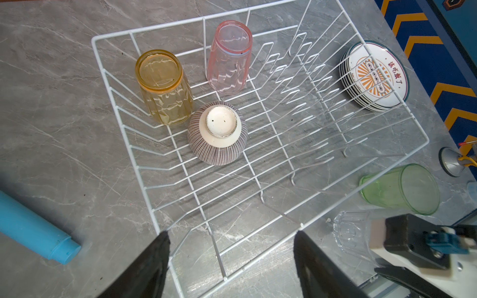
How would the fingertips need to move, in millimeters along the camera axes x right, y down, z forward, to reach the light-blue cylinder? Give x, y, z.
(-276, 55, 138)
